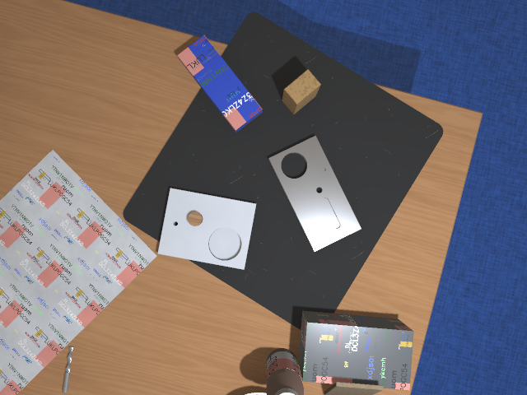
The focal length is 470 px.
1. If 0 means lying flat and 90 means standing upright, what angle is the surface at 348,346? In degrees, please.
0
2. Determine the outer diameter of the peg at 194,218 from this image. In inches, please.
0.8
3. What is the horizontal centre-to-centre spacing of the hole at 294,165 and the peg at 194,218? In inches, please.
6.1
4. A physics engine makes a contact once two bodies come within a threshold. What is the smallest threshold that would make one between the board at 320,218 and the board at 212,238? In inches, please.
1.7
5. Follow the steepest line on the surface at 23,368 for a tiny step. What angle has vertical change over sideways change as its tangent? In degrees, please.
0
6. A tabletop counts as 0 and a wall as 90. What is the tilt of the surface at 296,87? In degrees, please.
0
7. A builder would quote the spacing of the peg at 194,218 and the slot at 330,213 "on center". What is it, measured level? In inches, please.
7.3
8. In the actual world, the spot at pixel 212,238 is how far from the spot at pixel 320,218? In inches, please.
6.0
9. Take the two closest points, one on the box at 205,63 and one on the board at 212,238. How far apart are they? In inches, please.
3.7
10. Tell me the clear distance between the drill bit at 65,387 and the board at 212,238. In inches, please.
6.8
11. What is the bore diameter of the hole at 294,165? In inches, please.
1.4
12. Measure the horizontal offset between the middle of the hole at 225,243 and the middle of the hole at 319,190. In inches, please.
5.9
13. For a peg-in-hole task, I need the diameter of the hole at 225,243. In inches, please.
1.8
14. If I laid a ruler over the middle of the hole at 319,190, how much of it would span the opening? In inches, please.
0.3
